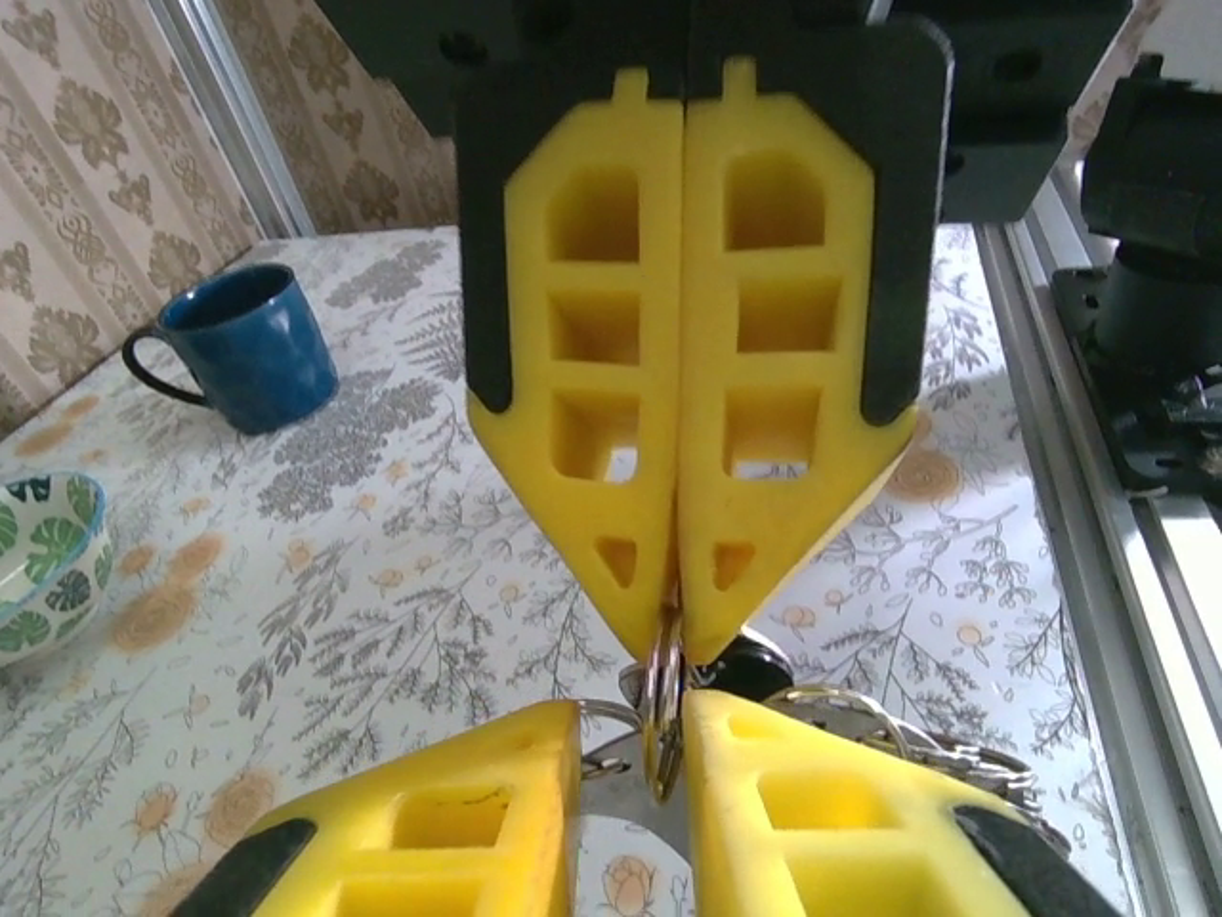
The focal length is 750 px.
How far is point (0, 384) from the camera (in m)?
0.58
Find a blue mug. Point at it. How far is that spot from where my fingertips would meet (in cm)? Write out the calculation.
Where the fingertips would meet: pixel (631, 732), depth: about 9.4 cm
Blue mug: pixel (243, 333), depth: about 45.1 cm
Ahead = object depth - fingertip depth = 45.1 - 9.4 = 35.7 cm
Right of the fingertips: about -23.0 cm
Down from the fingertips: about -11.1 cm
Distance = sqrt(ahead^2 + right^2 + down^2) = sqrt(35.7^2 + (-23.0)^2 + (-11.1)^2) = 43.9 cm
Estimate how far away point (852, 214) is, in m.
0.08
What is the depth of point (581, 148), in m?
0.08
